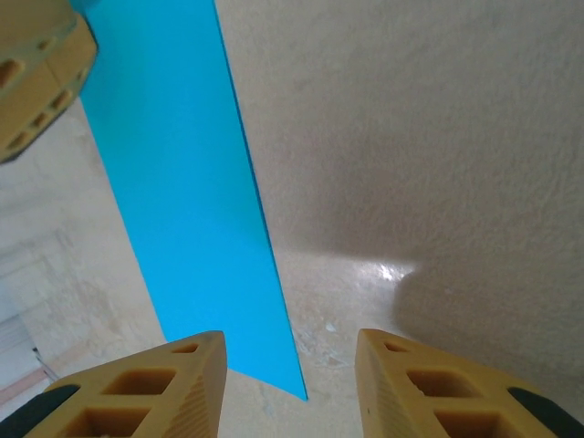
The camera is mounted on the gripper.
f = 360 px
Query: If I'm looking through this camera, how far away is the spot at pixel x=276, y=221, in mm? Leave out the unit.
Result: 112
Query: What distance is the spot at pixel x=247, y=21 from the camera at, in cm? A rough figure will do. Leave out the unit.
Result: 9
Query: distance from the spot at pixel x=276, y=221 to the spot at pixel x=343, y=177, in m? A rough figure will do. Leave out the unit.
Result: 0.03
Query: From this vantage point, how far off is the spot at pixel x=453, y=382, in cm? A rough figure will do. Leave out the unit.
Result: 7
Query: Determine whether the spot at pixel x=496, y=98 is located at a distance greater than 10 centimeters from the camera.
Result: no
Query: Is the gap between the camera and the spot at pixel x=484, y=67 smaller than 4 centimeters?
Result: no
